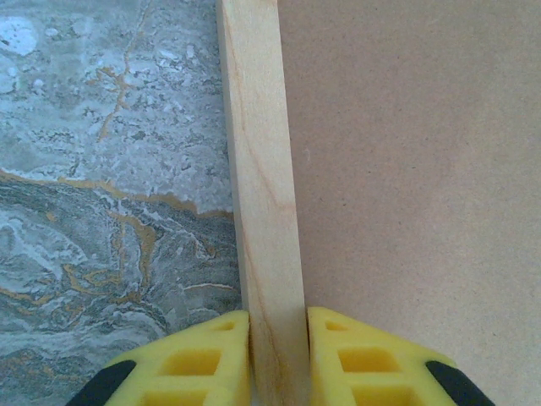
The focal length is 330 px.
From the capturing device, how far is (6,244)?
0.085 metres

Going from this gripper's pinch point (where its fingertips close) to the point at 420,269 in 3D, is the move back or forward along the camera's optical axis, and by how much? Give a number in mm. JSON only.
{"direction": "forward", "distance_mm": 17}

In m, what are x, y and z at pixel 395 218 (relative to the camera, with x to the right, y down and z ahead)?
(0.040, 0.005, 0.109)

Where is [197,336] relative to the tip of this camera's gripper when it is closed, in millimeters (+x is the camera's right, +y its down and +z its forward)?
(-18, -6, -20)

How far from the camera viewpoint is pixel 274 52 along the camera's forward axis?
0.286 ft

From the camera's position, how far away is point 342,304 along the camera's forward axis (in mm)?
105

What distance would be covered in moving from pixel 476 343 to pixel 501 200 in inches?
2.02

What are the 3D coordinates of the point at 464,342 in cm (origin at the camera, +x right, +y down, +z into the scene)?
(6.6, 4.8, 11.4)

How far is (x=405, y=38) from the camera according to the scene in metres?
0.110

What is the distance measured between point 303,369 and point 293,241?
0.110ft

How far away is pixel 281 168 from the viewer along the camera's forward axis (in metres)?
0.087

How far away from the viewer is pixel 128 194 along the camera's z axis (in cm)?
9.2

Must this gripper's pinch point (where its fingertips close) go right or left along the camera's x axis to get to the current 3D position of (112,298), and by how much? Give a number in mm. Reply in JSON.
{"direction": "left", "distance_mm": 46}

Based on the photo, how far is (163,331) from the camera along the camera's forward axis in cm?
9.4

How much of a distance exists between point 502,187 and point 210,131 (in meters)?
0.103

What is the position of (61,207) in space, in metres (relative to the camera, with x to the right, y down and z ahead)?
(-0.057, 0.001, 0.088)

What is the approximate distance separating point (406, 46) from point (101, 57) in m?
0.095

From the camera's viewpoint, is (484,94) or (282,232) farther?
(484,94)

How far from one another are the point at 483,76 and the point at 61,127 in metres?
0.136

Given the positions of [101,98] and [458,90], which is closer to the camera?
[101,98]

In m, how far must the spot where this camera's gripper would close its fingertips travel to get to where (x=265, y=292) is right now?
0.015

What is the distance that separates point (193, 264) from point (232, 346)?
3.4 cm

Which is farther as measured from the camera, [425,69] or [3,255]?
[425,69]

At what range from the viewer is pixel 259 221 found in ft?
0.280

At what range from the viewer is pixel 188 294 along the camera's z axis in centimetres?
9.6
